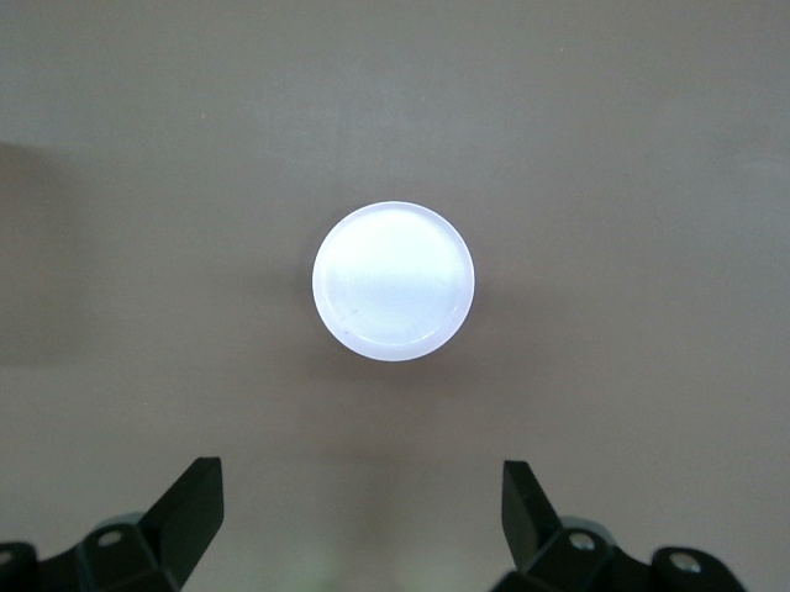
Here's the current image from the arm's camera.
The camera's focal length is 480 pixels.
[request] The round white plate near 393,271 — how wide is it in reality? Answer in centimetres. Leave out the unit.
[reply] 18.3
